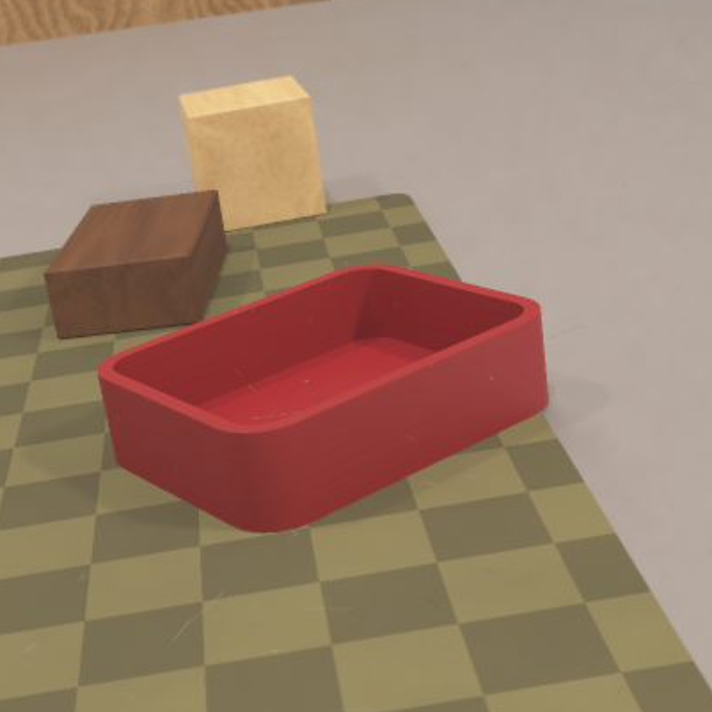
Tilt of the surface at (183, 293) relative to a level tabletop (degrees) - 90 degrees
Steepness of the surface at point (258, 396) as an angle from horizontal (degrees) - 0 degrees
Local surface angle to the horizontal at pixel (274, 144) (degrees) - 90 degrees
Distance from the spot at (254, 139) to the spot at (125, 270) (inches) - 4.8 in
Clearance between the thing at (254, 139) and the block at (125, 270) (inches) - 1.0 in
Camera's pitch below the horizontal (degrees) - 21 degrees
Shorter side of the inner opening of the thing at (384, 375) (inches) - 3.0 in
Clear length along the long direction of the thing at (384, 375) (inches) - 3.8 in
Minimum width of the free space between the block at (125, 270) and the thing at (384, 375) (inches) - 2.6 in
